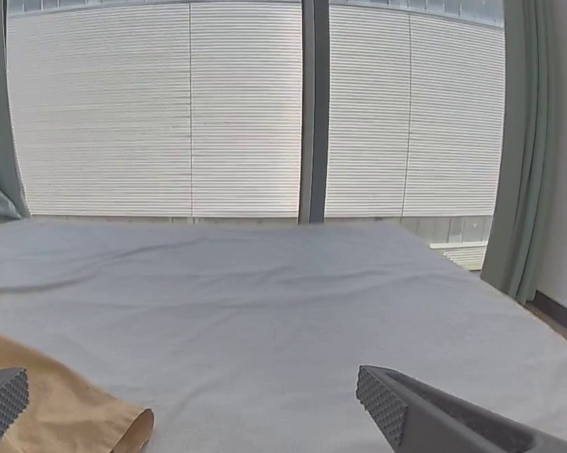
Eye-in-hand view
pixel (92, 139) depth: 133 cm
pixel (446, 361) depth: 66 cm
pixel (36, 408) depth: 37 cm
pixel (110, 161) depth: 138 cm
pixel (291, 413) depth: 51 cm
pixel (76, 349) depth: 58 cm
